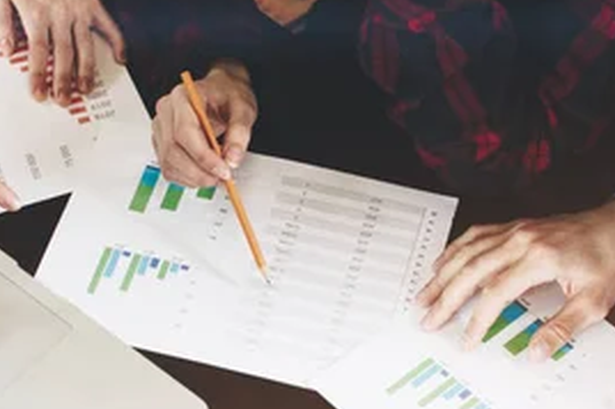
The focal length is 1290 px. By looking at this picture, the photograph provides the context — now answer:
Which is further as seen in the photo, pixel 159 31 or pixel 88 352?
pixel 159 31

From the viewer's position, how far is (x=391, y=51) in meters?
1.31

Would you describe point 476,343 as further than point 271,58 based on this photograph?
No

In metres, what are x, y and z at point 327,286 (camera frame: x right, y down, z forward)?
(0.02, 0.07, 1.18)

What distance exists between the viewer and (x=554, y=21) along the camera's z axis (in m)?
1.37

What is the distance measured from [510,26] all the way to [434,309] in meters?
0.35

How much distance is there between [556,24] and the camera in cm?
137

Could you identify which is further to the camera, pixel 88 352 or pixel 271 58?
pixel 271 58

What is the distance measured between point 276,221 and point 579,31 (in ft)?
1.28

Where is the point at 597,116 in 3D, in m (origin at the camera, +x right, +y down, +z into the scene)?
(0.30, -0.09, 1.36)

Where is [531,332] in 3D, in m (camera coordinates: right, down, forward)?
(0.20, 0.12, 1.17)

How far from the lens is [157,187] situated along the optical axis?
123 cm

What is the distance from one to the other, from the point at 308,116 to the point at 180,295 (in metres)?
0.25

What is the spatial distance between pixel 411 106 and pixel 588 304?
0.28 m

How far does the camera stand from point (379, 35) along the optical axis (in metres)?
1.31

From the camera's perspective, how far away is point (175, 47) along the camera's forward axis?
135 centimetres

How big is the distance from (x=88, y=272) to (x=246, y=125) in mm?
213

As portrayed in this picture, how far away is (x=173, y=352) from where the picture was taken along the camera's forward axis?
1137 mm

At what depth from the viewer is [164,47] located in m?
1.36

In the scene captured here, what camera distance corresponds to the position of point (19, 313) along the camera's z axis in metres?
1.14

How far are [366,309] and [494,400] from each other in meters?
0.14
